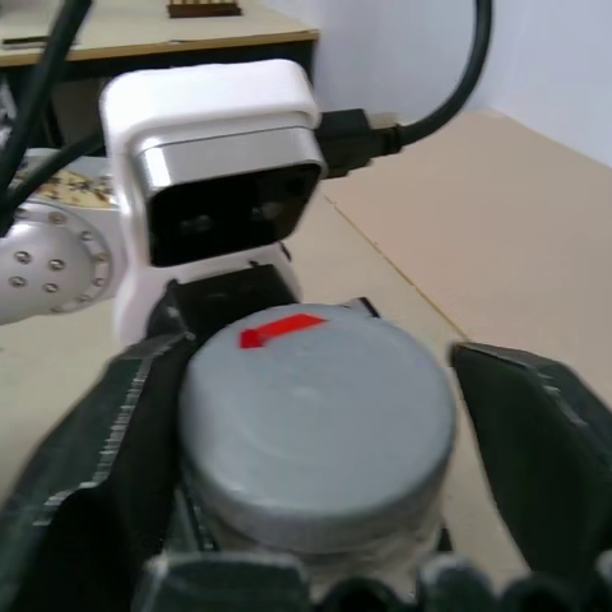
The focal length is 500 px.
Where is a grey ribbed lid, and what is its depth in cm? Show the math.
Location: (314, 408)
Opposite edges: (182, 447), (454, 447)
Span in pixels = 454 - 182 = 272 px
Real span ≈ 4.5 cm
Depth = focal length × real span / span in pixels = 500 × 4.5 / 272 = 8.3 cm
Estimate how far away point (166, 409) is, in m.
0.081
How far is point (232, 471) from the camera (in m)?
0.078
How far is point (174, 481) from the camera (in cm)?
8.2
